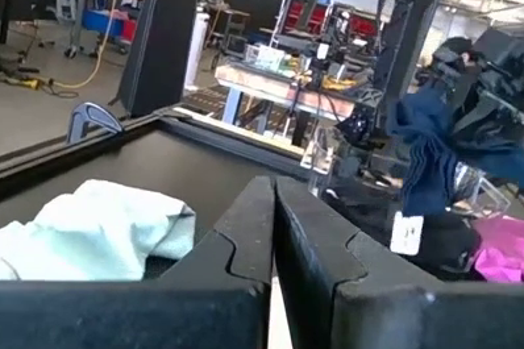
How far am I from the cloth at (107, 225), measured at the fingertips in cm? A rough figure will do. Spell it out.
=> Thirty-four centimetres.
